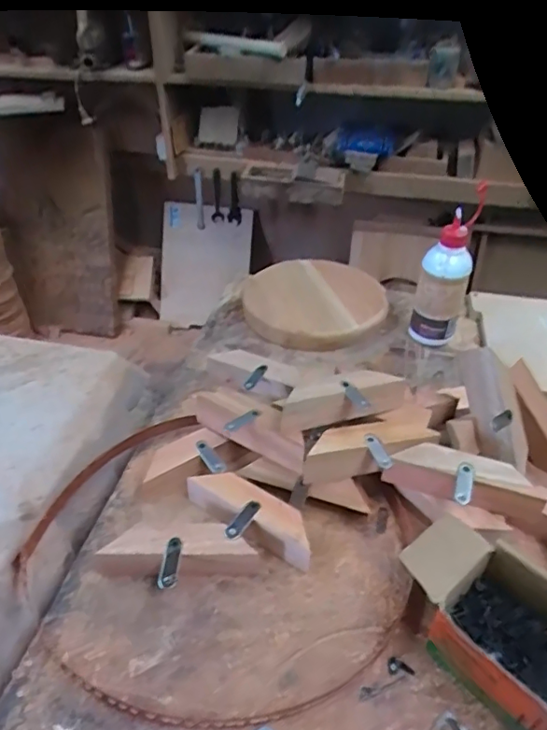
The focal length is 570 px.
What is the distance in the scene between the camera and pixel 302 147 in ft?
5.767

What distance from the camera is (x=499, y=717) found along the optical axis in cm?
49.2

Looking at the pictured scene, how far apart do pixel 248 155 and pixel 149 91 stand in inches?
13.63

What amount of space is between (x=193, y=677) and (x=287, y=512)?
18.0 cm

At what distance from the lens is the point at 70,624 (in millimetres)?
550

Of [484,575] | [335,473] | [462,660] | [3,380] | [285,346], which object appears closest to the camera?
[462,660]

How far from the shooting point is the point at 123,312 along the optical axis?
215.7 cm

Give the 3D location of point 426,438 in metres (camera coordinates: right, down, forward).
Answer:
(0.171, 0.082, 0.636)

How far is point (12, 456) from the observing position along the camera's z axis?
0.667 meters

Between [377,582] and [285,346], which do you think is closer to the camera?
[377,582]

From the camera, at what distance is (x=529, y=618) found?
20.70 inches

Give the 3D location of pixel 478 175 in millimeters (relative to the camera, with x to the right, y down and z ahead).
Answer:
(622, -574, 1718)

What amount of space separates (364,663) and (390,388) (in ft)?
0.943

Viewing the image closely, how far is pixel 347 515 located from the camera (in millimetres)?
645

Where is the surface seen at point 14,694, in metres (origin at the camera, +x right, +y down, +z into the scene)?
(-0.228, 0.290, 0.498)

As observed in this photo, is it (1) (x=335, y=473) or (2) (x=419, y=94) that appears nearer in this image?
(1) (x=335, y=473)

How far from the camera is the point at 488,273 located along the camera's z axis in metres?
1.911

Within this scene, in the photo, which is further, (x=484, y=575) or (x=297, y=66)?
(x=297, y=66)

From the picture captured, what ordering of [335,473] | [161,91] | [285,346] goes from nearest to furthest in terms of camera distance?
1. [335,473]
2. [285,346]
3. [161,91]

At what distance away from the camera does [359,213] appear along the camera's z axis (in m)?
1.851

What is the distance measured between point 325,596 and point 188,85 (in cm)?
141.4

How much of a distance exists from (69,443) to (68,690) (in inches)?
11.72

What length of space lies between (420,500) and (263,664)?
23.9 cm
